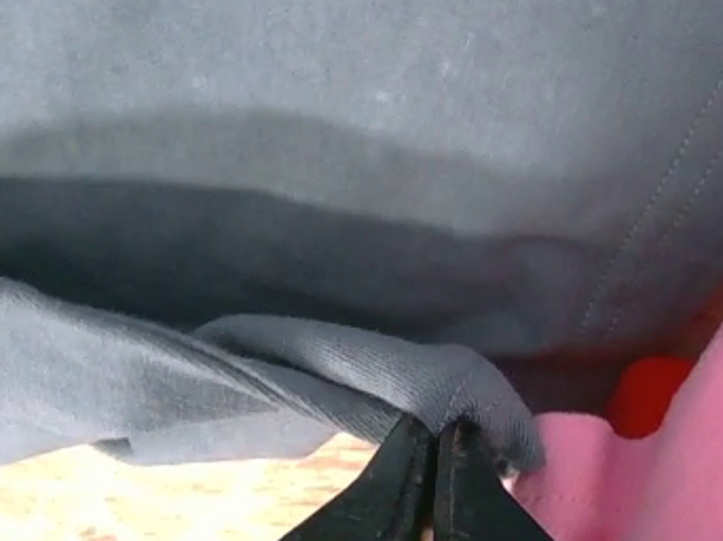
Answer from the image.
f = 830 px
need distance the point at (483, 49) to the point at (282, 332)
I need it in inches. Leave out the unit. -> 2.6
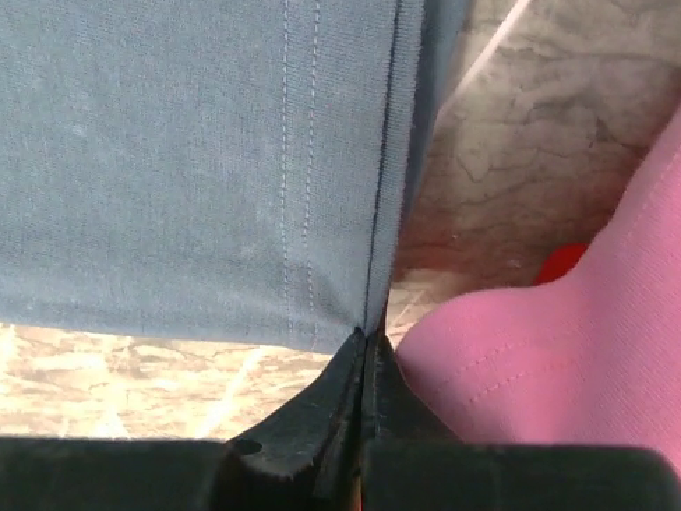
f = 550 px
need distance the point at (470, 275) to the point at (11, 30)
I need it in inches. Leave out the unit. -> 5.1
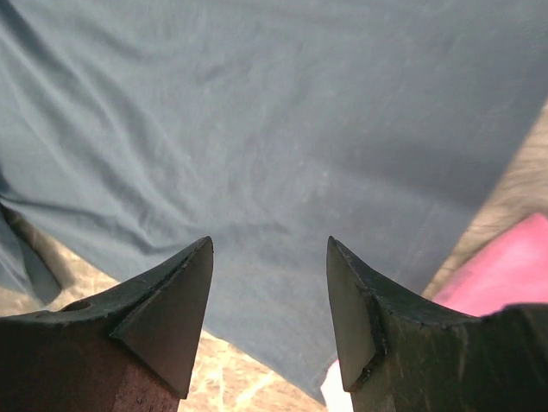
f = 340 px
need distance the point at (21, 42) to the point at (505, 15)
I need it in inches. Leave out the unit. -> 11.8
